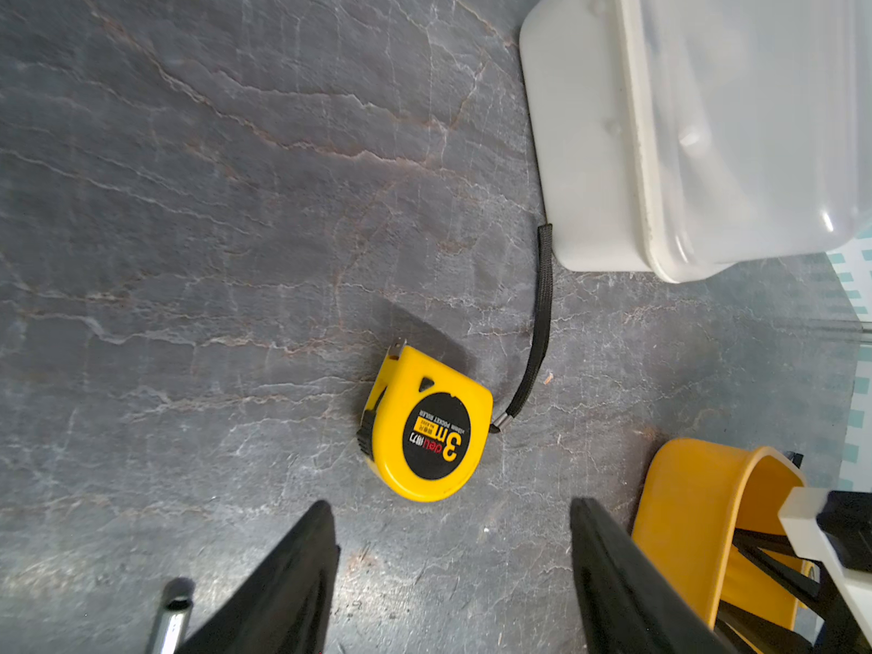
Q1. how much do we shift the wrist sideways to center the fingers on the yellow tape measure near 427,410
Answer in a sentence.
A1. Laterally, the yellow tape measure near 427,410 lies away from the gripper tips by 0.4 inches left.

Q2. How far forward until the jaws are level with the yellow tape measure near 427,410? Answer in a sentence.
A2. Projected onto the approach axis, the distance from the fingertips to the yellow tape measure near 427,410 comes to 2.3 inches.

